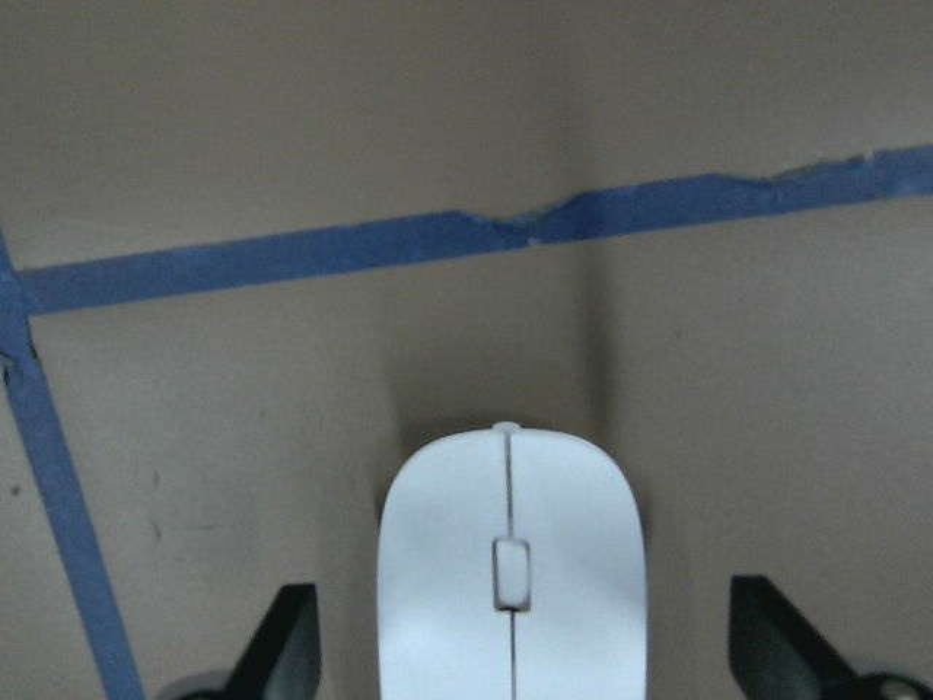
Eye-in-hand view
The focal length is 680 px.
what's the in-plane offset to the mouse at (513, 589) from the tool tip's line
left by 0.003 meters / up by 0.011 meters
